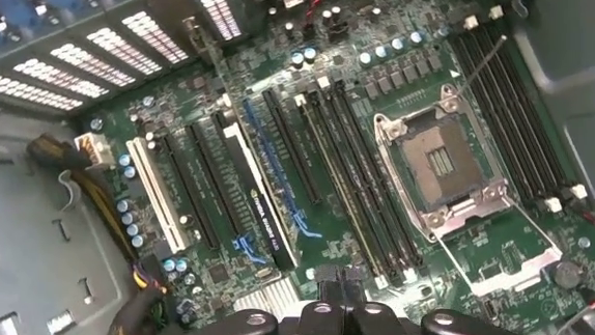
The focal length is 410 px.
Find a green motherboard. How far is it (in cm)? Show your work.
Position in the image: (345, 138)
Opposite edges: (165, 273), (541, 103)
Size in the image = √((541 - 165)² + (273 - 103)²) = 413 px
True size ≈ 30.3 cm
Depth = focal length · true size / size in the image = 410 · 30.3 / 413 = 30.1 cm
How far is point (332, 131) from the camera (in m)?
0.30
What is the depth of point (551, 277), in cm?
29.6
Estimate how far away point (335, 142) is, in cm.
29.8
